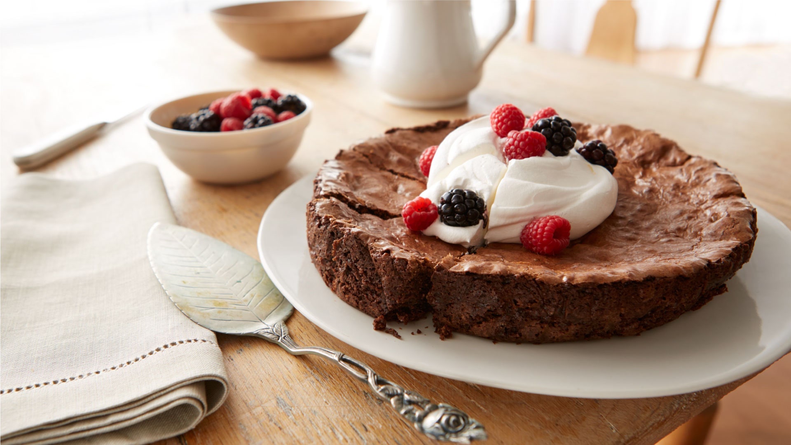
> The blurred knife at <66, 139> and the silver cake server at <264, 315>: distance, in mm? Digits only.
315
> How far into the scene is the blackberry at <461, 208>, counting from the camera, in mm? Digits only.
385
> How big is the depth gap between the blurred knife at <66, 139> and the small white bowl of berries at <230, 132>, in mm? Digits only.
103
